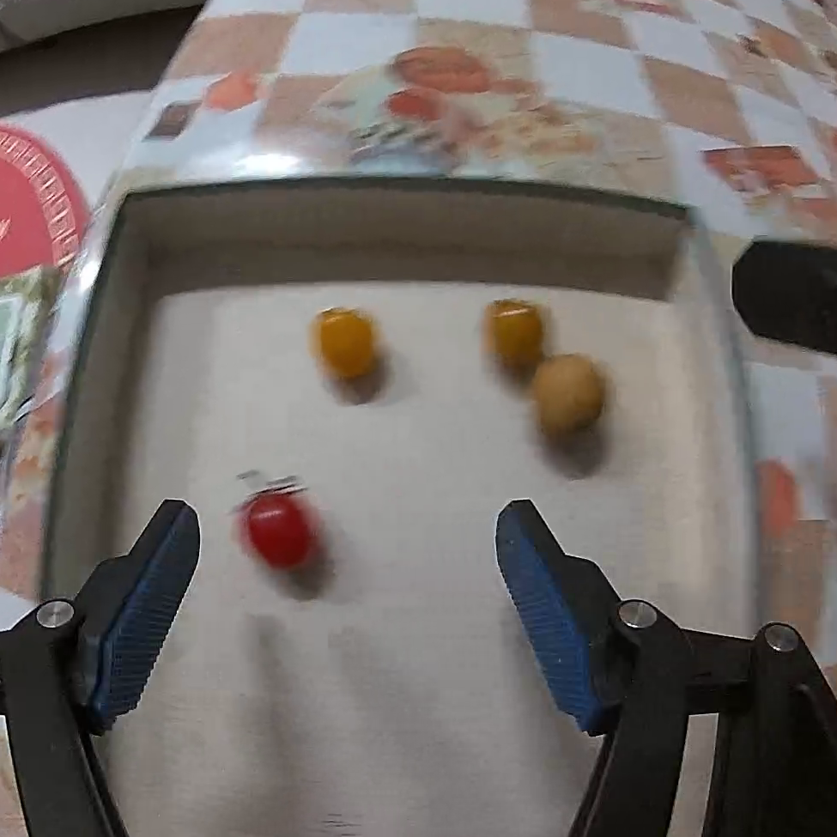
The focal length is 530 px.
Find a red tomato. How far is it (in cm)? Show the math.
Position in the image: (277, 524)
Opposite edges: (266, 491), (290, 568)
Size in pixels = √((290 − 266)² + (568 − 491)²) = 81 px
True size ≈ 2.3 cm
Distance = focal length × true size / size in pixels = 530 × 2.3 / 81 = 15.0 cm
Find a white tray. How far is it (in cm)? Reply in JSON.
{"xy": [367, 734], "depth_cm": 13.2}
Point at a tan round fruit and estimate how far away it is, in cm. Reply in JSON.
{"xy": [567, 385], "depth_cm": 14.5}
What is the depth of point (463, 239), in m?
0.184
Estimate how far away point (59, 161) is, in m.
0.491
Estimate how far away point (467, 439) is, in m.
0.164
